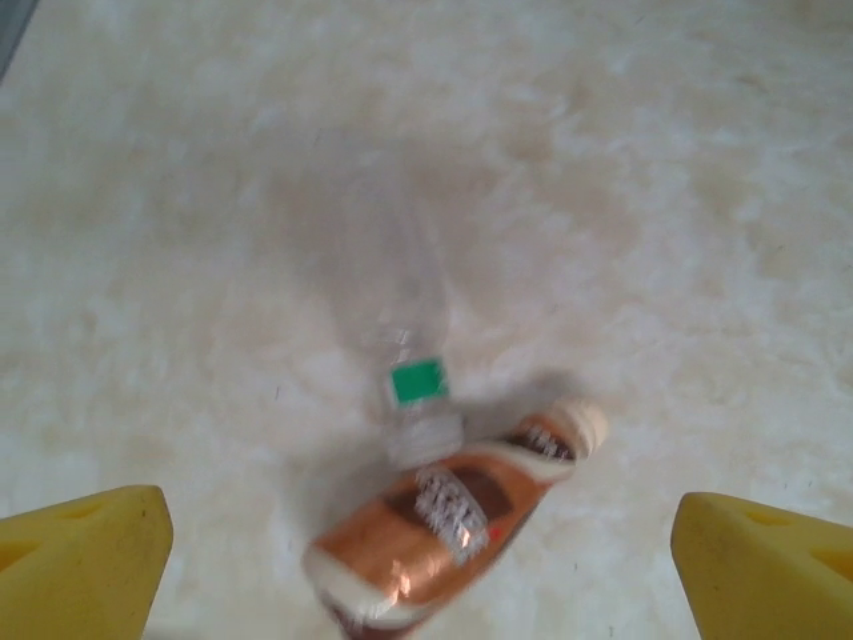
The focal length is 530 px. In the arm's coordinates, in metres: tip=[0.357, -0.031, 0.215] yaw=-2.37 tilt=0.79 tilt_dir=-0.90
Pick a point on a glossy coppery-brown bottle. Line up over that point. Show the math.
Glossy coppery-brown bottle: pixel (453, 527)
Going straight down, the gripper lands at: (389, 508)
Gap right in the image ≈ 0.028 m
Gap up in the image ≈ -0.007 m
Image right, in the arm's axes = (cos(yaw), sin(yaw)) = (cos(-2.37), sin(-2.37)) = (-0.717, -0.697)
Image up, in the arm's axes = (-sin(yaw), cos(yaw)) = (0.697, -0.717)
Move = gap right × image right + gap up × image up = 0.028 × (-0.717, -0.697) + (-0.007) × (0.697, -0.717) = (-0.025, -0.014) m
Target = tip + move = (0.357, -0.031) + (-0.025, -0.014) = (0.332, -0.045) m
Length of the move = √((-0.025)² + (-0.014)²) = 0.029 m
Already lined up (within 0.02 m)? 0.029 ≥ 0.02, so no
